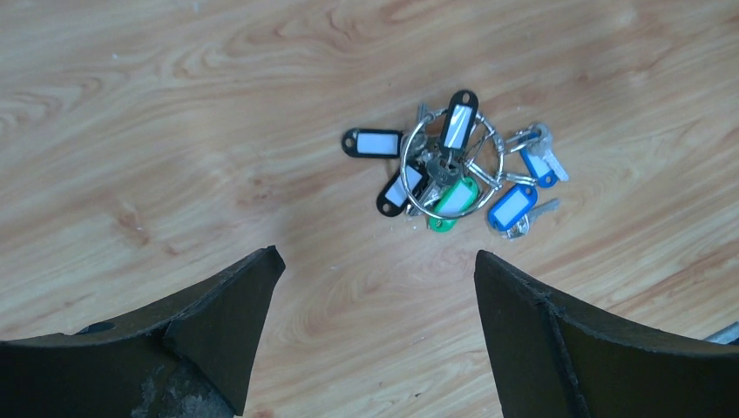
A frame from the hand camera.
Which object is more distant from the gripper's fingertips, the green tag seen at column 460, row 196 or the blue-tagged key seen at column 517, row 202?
blue-tagged key

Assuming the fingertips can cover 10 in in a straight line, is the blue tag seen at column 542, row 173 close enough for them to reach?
Yes.

